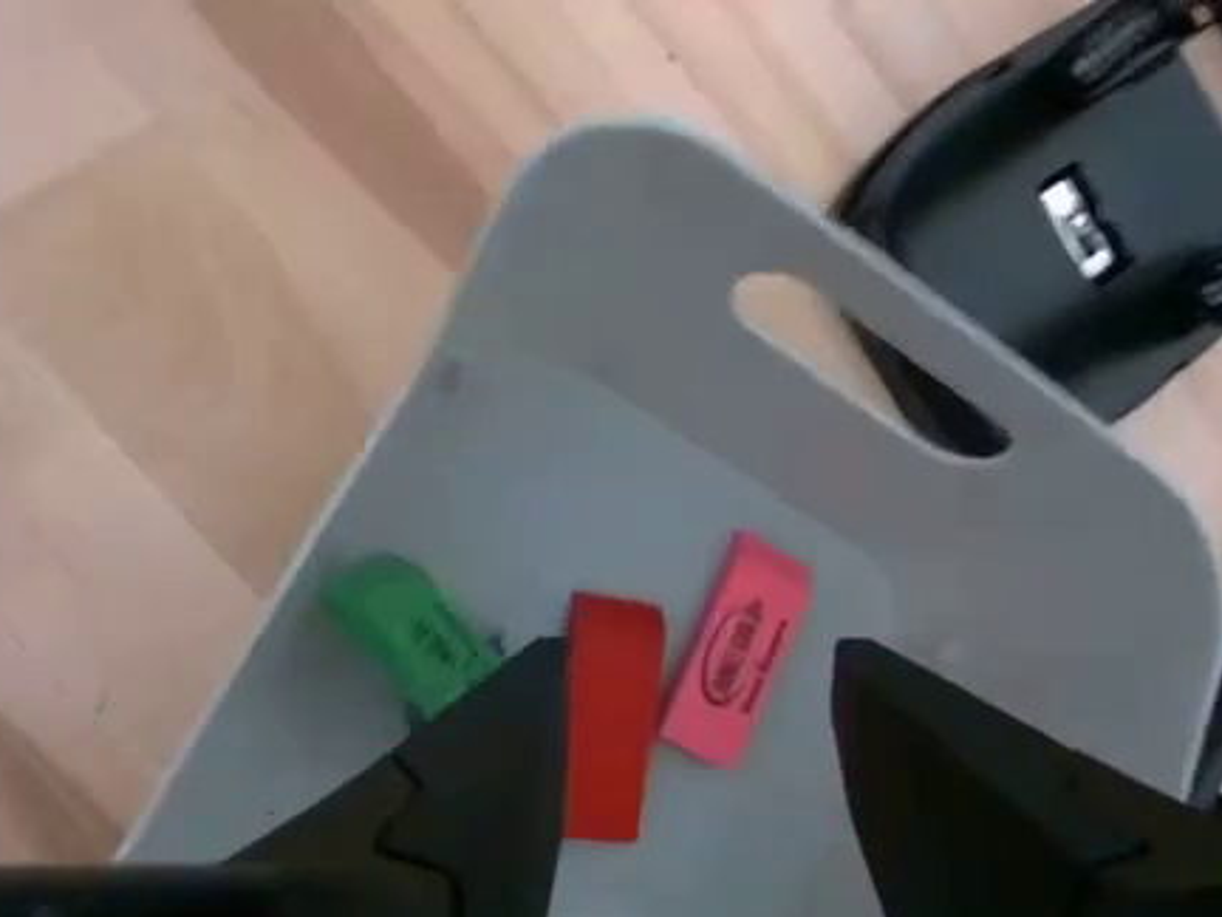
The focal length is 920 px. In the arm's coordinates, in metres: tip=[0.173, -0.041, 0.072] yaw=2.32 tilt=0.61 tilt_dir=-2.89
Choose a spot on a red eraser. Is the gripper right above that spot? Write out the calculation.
Red eraser: pixel (612, 714)
Going straight down, the gripper lands at: (546, 671)
Offset right in the picture ≈ 0.012 m
Offset up in the picture ≈ -0.008 m
Picture right, in the arm's axes = (cos(yaw), sin(yaw)) = (cos(2.32), sin(2.32)) = (-0.681, 0.732)
Picture up, in the arm's axes = (-sin(yaw), cos(yaw)) = (-0.732, -0.681)
Move = offset right × picture right + offset up × picture up = 0.012 × (-0.681, 0.732) + (-0.008) × (-0.732, -0.681) = (-0.002, 0.014) m
Target = tip + move = (0.173, -0.041) + (-0.002, 0.014) = (0.171, -0.027) m
Length of the move = √((-0.002)² + 0.014²) = 0.014 m
Lined up (within 0.02 m)? 0.014 < 0.02, so yes
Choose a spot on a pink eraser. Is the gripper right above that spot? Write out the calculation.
Pink eraser: pixel (728, 655)
Going straight down, the gripper lands at: (546, 671)
Offset right in the picture ≈ 0.040 m
Offset up in the picture ≈ 0.004 m
Picture right, in the arm's axes = (cos(yaw), sin(yaw)) = (cos(2.32), sin(2.32)) = (-0.681, 0.732)
Picture up, in the arm's axes = (-sin(yaw), cos(yaw)) = (-0.732, -0.681)
Move = offset right × picture right + offset up × picture up = 0.040 × (-0.681, 0.732) + 0.004 × (-0.732, -0.681) = (-0.030, 0.027) m
Target = tip + move = (0.173, -0.041) + (-0.030, 0.027) = (0.143, -0.014) m
Length of the move = √((-0.030)² + 0.027²) = 0.040 m
Lined up (within 0.02 m)? 0.040 ≥ 0.02, so no
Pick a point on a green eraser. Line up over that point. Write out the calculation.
Green eraser: pixel (403, 629)
Going straight down, the gripper lands at: (546, 671)
Offset right in the picture ≈ -0.031 m
Offset up in the picture ≈ 0.007 m
Picture right, in the arm's axes = (cos(yaw), sin(yaw)) = (cos(2.32), sin(2.32)) = (-0.681, 0.732)
Picture up, in the arm's axes = (-sin(yaw), cos(yaw)) = (-0.732, -0.681)
Move = offset right × picture right + offset up × picture up = -0.031 × (-0.681, 0.732) + 0.007 × (-0.732, -0.681) = (0.016, -0.027) m
Target = tip + move = (0.173, -0.041) + (0.016, -0.027) = (0.189, -0.068) m
Length of the move = √(0.016² + (-0.027)²) = 0.031 m
Lined up to begin with (within 0.02 m)? 0.031 ≥ 0.02, so no
